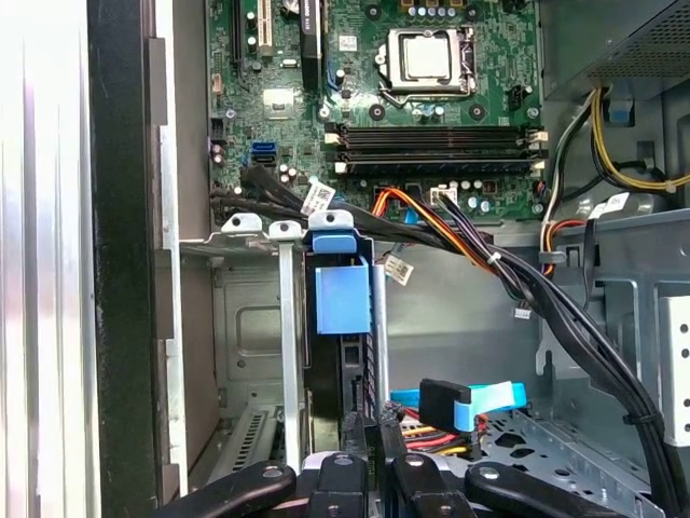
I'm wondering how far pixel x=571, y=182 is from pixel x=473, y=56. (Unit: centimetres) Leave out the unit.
12.3

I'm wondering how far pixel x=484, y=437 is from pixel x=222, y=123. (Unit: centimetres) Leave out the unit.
28.5

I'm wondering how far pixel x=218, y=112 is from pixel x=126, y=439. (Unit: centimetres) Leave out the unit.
23.1

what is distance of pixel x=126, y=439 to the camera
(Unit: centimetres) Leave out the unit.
14.3

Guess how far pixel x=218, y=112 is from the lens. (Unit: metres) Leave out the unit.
0.302

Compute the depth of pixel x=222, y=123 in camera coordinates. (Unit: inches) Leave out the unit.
11.8

